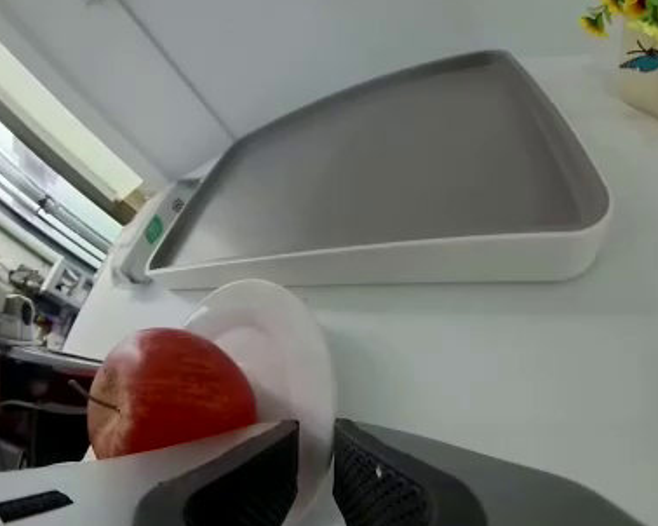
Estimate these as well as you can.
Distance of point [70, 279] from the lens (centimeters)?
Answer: 218.9
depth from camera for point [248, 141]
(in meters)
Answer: 0.381
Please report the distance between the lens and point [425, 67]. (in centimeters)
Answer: 24.8
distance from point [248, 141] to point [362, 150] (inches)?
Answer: 9.5
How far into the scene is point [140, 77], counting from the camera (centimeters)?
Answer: 46.4
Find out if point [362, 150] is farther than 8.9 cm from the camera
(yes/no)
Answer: yes
